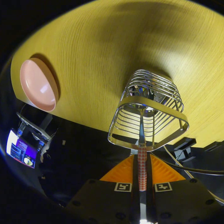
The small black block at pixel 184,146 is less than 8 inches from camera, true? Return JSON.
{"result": false}
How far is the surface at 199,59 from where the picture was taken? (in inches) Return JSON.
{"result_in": 3.3}
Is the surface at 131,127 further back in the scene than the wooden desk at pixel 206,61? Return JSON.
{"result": true}
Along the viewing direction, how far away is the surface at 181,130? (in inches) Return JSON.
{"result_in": 3.4}
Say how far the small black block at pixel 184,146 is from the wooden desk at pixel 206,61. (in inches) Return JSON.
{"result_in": 12.6}
